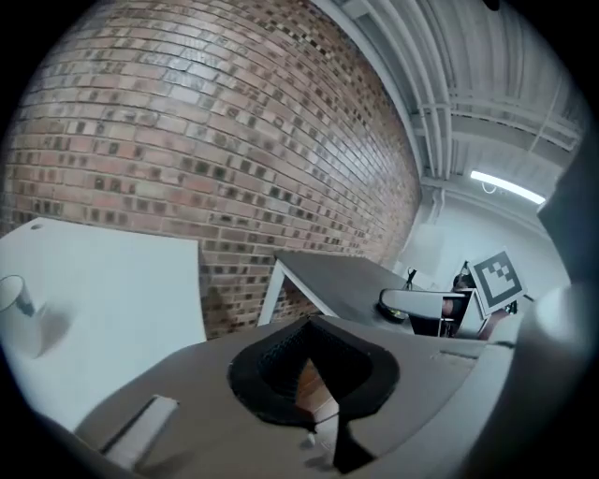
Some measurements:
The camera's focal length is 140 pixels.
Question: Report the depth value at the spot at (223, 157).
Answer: The spot at (223, 157) sits about 45.4 centimetres away.

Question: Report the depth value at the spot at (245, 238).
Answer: The spot at (245, 238) sits about 64.1 centimetres away.

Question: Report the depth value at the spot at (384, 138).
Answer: The spot at (384, 138) sits about 99.3 centimetres away.

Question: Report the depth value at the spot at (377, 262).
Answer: The spot at (377, 262) sits about 193.7 centimetres away.

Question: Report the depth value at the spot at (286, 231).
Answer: The spot at (286, 231) sits about 77.1 centimetres away.

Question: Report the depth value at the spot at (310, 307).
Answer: The spot at (310, 307) sits about 121.6 centimetres away.

